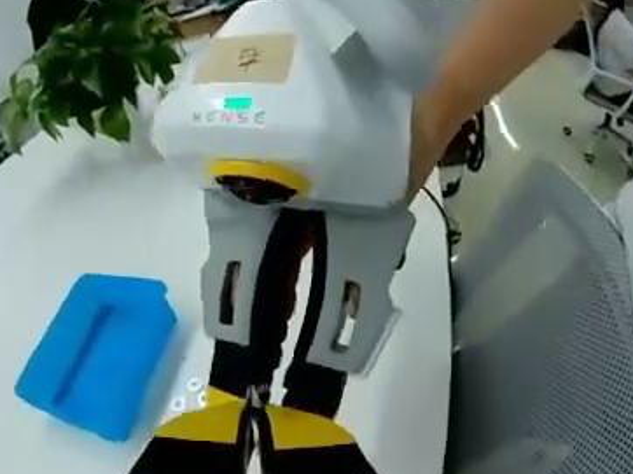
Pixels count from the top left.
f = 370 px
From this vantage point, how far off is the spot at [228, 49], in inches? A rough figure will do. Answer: 3 inches
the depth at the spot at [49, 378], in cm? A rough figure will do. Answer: 28 centimeters
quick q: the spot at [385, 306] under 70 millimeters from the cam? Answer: No
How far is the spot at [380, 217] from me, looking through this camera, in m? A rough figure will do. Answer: 0.12 meters
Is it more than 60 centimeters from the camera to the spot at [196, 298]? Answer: No
